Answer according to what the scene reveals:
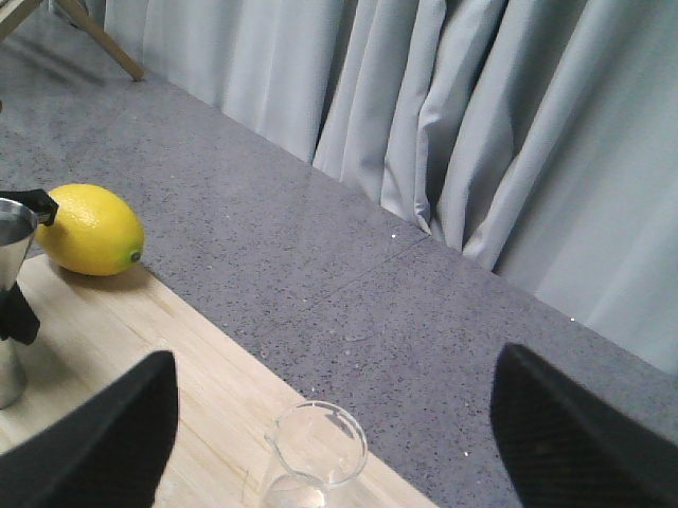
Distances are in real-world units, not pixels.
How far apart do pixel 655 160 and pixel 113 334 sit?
49.5 cm

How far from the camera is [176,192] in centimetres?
57.7

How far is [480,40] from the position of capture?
52.6cm

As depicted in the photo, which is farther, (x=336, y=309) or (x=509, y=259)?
(x=509, y=259)

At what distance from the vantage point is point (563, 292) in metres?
0.588

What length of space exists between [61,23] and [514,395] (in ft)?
3.631

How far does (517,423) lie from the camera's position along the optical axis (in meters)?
0.093

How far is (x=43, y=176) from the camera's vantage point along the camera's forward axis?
537 millimetres

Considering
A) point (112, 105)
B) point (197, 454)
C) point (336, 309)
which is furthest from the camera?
point (112, 105)

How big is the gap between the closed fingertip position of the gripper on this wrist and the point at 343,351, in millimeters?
321

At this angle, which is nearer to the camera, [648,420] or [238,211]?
[648,420]

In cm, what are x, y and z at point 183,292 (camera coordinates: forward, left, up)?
(44.3, 13.5, -4.3)

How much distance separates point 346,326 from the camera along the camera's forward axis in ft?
1.514

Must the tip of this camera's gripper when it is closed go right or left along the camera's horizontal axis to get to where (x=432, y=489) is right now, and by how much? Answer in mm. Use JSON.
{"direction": "right", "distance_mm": 59}

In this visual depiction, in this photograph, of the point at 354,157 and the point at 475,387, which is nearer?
the point at 475,387

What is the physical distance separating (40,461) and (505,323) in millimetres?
502

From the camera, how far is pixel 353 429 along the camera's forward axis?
0.273 metres

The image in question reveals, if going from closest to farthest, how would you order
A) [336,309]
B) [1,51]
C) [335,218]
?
1. [336,309]
2. [335,218]
3. [1,51]

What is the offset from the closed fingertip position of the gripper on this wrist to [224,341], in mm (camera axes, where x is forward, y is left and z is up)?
(266, 88, -41)

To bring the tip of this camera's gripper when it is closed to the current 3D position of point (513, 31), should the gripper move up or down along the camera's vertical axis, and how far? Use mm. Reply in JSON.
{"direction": "up", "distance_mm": 234}

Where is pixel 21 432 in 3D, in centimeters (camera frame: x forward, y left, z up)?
(28.9, 17.7, -10.5)

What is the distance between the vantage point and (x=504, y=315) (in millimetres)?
538

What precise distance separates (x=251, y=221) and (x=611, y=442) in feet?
1.681

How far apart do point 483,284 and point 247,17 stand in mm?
498

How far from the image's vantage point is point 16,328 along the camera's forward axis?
281 mm

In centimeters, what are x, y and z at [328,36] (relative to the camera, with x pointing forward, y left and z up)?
(66.1, 1.7, 26.1)

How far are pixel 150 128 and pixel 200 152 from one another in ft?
0.271
